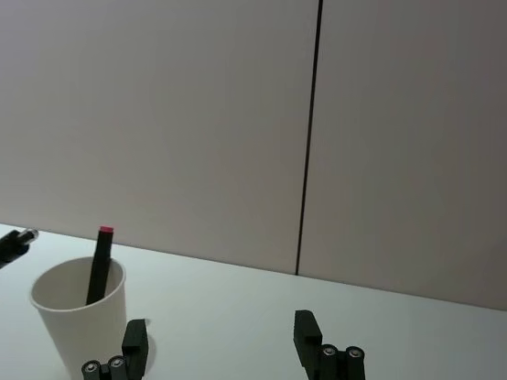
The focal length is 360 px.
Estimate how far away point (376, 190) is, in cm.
43.6
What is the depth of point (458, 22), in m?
0.335
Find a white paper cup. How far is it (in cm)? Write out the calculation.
Pixel: (87, 333)
Edge pixels: (50, 335), (125, 296)
Apparent span = √((125 - 50)² + (335 - 296)²) = 85 px
Physical span ≈ 7.6 cm
Distance from the camera = focal length · physical span / apparent span = 360 · 7.6 / 85 = 32.2 cm
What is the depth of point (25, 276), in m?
0.554
